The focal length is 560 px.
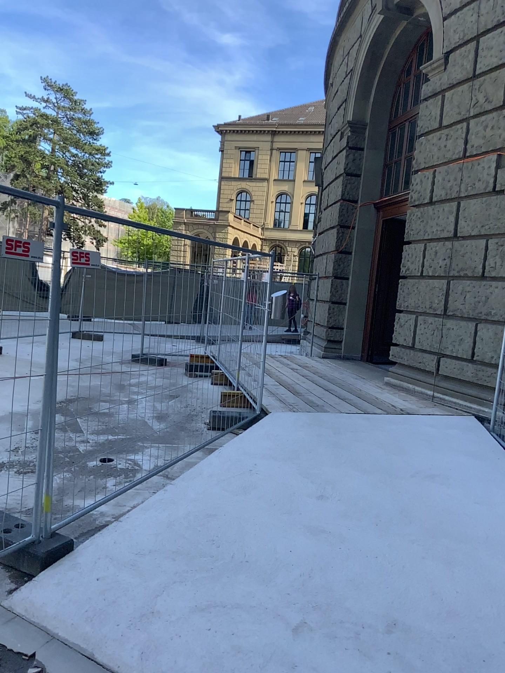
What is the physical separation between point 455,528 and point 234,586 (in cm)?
158

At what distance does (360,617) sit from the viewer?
2.64m

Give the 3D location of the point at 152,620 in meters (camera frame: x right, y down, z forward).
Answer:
(-0.45, 1.32, 2.54)

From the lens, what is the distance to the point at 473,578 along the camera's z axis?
3.03 m

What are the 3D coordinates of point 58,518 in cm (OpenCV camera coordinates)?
(-121, 118, 350)

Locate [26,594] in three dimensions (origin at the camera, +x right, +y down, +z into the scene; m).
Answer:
(-1.06, 1.25, 2.64)

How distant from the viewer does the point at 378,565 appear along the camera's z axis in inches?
121

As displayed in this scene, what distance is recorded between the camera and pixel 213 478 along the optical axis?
4.14m

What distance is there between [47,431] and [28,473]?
1421 millimetres

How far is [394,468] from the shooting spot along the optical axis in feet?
15.0

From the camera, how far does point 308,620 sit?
2.60 metres

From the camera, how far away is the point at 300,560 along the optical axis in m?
3.10

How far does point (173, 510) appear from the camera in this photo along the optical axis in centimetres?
358

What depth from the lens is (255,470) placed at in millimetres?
4344
